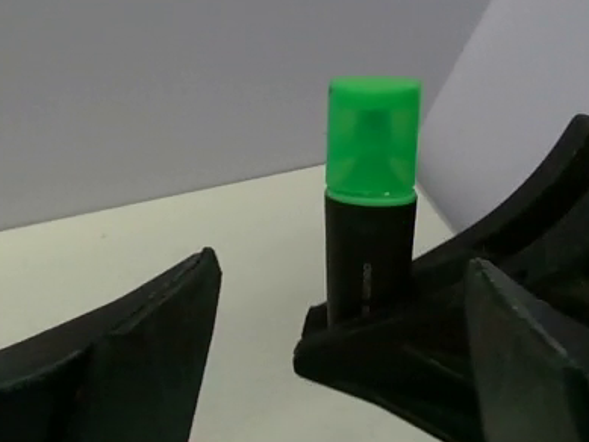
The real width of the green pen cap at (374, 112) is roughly 1.0 inches.
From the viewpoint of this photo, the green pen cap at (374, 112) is 6.3 inches away.
